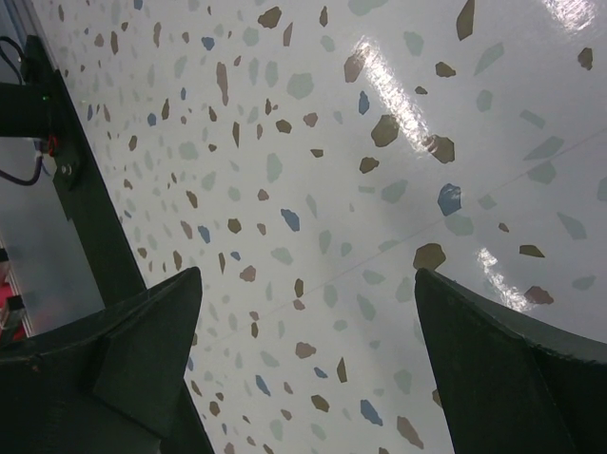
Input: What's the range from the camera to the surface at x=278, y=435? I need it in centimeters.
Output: I'd say 30.1 centimeters.
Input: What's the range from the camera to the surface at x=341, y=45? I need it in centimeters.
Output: I'd say 20.8 centimeters.
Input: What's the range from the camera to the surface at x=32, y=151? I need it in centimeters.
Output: I'd say 56.5 centimeters.
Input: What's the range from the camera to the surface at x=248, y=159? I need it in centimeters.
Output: I'd say 27.1 centimeters.
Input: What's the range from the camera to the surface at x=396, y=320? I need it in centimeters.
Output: I'd say 21.3 centimeters.
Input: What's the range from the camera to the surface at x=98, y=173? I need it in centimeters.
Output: I'd say 43.9 centimeters.
